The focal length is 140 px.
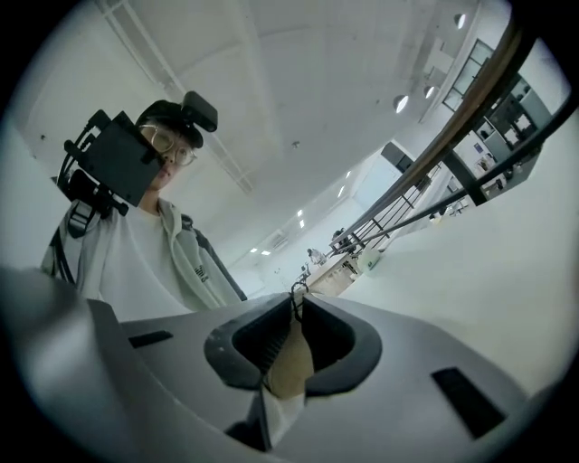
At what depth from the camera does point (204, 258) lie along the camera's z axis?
0.308 metres

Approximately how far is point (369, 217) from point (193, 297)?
4.311ft

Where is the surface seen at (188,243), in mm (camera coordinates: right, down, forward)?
(-240, 39, 278)

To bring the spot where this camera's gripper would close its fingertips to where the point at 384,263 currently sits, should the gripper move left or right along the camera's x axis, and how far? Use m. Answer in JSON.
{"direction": "right", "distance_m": 0.499}

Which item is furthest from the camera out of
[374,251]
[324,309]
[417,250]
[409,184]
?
[374,251]

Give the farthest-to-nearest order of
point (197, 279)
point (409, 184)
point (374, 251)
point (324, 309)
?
point (374, 251) → point (409, 184) → point (197, 279) → point (324, 309)

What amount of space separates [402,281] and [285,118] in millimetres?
2995

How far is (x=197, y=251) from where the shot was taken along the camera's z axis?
289 millimetres

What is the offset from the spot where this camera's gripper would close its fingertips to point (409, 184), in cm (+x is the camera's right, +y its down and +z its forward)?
(63.3, -28.1, 46.3)

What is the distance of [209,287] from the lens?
0.261 meters

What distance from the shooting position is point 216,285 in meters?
0.289

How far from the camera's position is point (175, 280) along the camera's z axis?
204mm

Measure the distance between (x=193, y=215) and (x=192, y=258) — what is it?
3.129 metres

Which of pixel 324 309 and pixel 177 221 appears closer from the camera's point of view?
pixel 324 309

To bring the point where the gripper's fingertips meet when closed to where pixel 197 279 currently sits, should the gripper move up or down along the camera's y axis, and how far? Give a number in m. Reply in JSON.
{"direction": "down", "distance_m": 0.053}

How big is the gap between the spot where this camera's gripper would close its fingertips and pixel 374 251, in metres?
0.792

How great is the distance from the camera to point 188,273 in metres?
0.226

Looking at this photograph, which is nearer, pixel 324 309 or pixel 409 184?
pixel 324 309

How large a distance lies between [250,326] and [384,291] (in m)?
0.545

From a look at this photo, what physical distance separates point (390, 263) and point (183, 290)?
78.2cm

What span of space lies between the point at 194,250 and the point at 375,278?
722 millimetres

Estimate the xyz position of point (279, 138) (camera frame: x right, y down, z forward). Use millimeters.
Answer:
(-234, -1798, 2496)

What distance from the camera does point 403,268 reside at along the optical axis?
43.7cm

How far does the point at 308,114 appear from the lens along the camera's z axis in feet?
7.709

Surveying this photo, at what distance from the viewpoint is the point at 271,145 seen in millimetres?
2532

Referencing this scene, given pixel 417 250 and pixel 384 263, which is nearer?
pixel 417 250

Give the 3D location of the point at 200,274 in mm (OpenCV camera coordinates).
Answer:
(-197, 104, 259)
